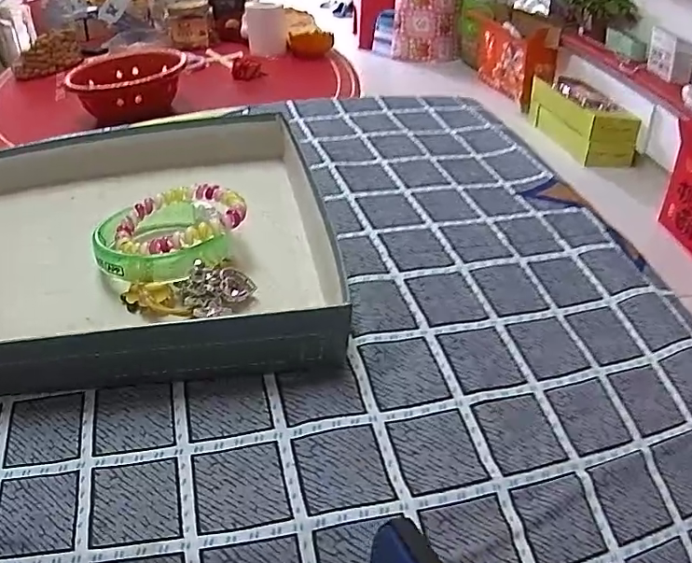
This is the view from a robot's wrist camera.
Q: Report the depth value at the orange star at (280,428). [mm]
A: Orange star not visible.
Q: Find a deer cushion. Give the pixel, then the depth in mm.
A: No deer cushion in this image.
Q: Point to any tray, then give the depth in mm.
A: (61,365), 217 mm
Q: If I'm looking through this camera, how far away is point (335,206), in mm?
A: 360 mm.
